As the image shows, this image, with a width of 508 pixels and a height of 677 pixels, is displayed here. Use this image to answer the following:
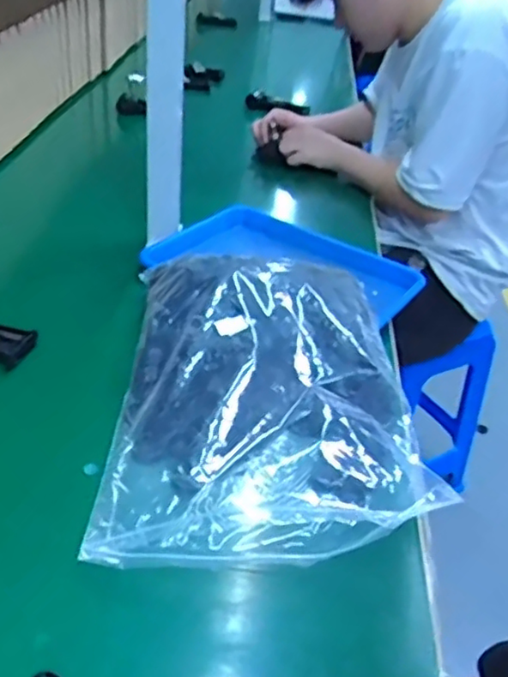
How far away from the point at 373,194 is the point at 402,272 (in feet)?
1.149

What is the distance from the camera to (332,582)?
52.5 centimetres

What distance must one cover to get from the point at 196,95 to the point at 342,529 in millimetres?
1507

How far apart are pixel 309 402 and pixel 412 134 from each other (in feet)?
2.329

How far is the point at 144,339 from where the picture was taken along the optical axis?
67.9cm

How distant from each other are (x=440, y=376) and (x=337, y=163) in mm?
481

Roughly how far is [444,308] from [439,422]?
45.4 cm

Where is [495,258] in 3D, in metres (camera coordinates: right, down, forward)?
(0.417, -0.138, 1.124)

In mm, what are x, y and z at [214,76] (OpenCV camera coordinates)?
(-110, -718, 1780)

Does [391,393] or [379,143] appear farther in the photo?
[379,143]

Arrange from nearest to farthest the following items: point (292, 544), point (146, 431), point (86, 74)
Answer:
point (292, 544), point (146, 431), point (86, 74)

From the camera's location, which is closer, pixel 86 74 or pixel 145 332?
pixel 145 332

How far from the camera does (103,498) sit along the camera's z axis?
21.81 inches

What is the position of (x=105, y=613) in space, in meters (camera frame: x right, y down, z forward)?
(-0.193, 0.357, 0.813)

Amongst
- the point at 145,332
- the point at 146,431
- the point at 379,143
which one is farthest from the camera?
the point at 379,143

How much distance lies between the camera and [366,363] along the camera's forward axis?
2.120 feet

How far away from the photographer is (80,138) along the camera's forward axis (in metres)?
1.705

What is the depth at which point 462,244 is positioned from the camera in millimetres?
1122

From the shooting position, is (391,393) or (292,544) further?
(391,393)

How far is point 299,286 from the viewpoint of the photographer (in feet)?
2.335

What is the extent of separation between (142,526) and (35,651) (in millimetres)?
389

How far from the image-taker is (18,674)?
769mm

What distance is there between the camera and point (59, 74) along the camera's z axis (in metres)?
1.455
